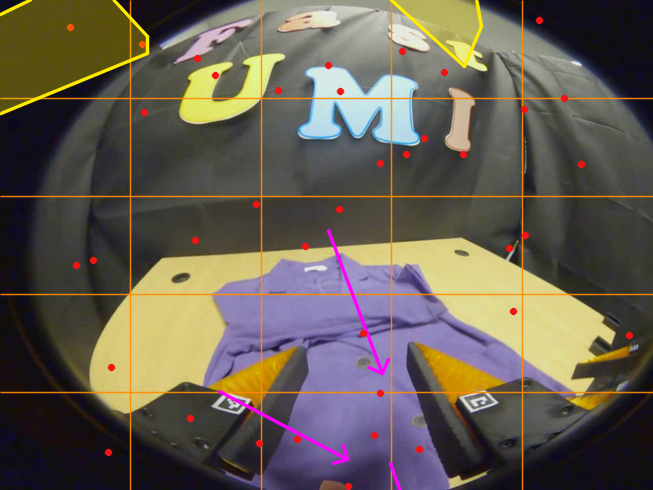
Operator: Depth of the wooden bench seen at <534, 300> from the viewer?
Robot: 329 mm
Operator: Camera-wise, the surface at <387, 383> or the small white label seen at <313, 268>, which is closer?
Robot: the surface at <387, 383>
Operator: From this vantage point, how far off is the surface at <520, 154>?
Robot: 508 mm
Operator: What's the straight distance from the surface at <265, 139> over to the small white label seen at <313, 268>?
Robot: 449 mm
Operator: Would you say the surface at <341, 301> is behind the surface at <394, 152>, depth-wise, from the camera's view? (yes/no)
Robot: no
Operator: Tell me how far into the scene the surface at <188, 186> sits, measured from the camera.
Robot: 574 mm
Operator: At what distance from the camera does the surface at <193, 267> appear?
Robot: 537 mm
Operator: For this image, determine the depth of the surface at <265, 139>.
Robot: 563 mm
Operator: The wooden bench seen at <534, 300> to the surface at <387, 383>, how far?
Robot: 447 mm
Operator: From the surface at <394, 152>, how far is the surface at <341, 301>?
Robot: 533 mm
